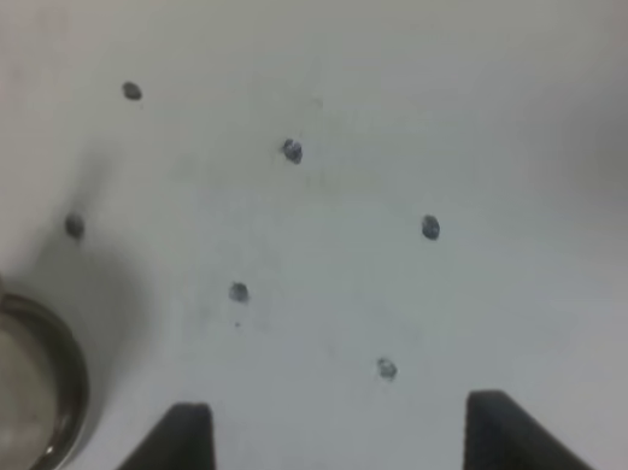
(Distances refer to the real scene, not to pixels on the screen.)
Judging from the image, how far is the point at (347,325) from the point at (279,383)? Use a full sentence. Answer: The distance separating the point at (347,325) and the point at (279,383) is roughly 4.1 centimetres.
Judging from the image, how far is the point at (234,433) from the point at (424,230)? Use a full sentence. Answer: The distance separating the point at (234,433) and the point at (424,230) is roughly 12.7 centimetres.
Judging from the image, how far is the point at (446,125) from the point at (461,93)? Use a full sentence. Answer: The distance separating the point at (446,125) and the point at (461,93) is roughly 1.6 centimetres.
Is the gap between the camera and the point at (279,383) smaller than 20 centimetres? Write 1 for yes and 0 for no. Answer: 0
